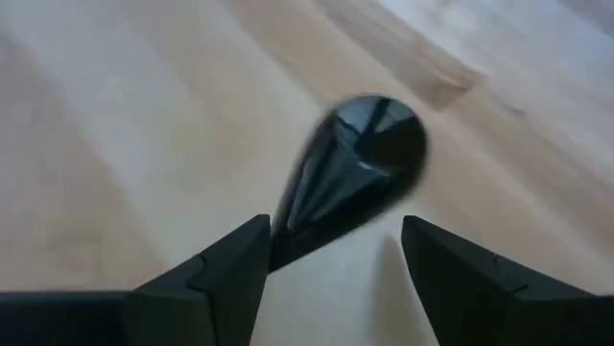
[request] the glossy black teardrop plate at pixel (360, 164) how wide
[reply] ~4.2cm
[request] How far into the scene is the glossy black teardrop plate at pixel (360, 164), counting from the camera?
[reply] ~13.1cm
